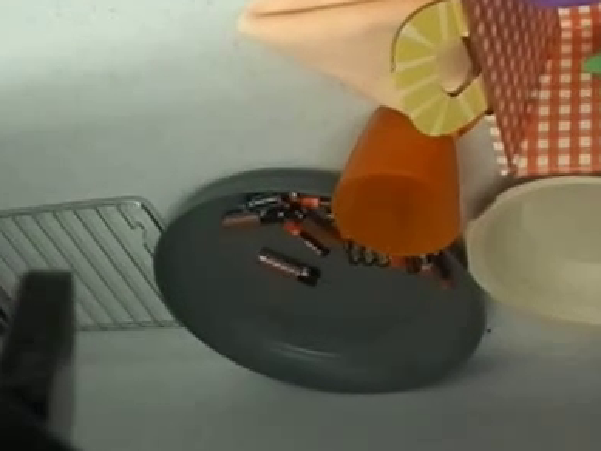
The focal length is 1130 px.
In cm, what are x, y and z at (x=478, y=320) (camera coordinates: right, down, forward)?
(13.1, 7.1, 88.5)

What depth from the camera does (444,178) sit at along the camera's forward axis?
2.376 feet

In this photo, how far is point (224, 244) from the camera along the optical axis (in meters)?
0.878

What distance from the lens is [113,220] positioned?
905mm

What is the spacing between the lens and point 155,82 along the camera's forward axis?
0.779 m

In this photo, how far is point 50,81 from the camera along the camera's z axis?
2.627ft

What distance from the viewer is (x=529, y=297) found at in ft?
2.759

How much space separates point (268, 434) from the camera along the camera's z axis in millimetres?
976

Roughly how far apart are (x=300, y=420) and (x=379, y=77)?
1.228 ft

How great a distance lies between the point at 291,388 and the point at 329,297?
0.420 feet

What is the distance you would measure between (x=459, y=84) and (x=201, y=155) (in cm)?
28.6

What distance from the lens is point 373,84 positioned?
712 mm

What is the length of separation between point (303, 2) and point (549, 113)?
15.8cm

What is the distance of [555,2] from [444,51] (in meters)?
0.060

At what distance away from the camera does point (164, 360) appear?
1.038m

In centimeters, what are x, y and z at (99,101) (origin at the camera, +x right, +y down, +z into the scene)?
(-14.6, -9.0, 80.7)

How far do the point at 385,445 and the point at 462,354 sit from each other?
0.099 metres

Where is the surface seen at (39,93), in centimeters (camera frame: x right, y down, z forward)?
(-19.2, -9.7, 81.2)
